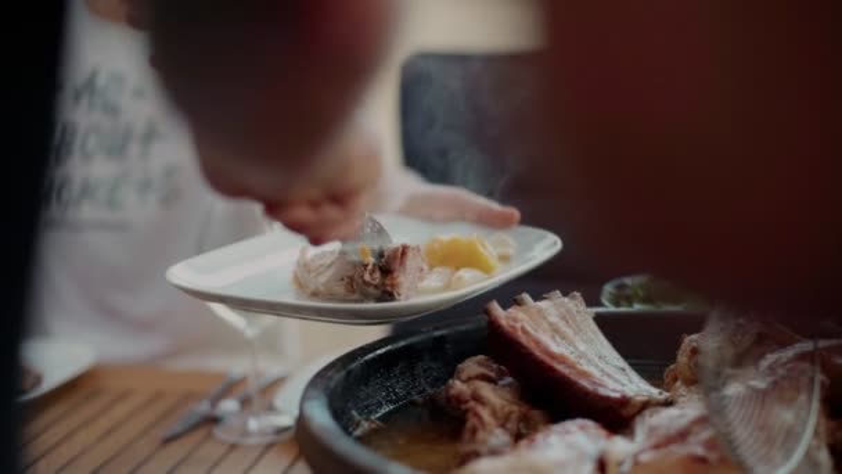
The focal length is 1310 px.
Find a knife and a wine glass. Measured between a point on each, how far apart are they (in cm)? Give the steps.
Knife: at (218, 404), depth ~ 135.2 cm
Wine glass: at (258, 405), depth ~ 134.0 cm
Offset across the image ~ 4.3 cm
Depth offset = 135.2 - 134.0 = 1.2 cm
Total distance = sqrt(offset across the image**2 + depth offset**2) = sqrt(4.3**2 + 1.2**2) = 4.5 cm
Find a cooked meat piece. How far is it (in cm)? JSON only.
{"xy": [568, 359], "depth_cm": 86.8}
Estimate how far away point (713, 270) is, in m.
0.641
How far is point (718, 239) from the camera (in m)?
0.633
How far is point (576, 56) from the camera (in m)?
0.619
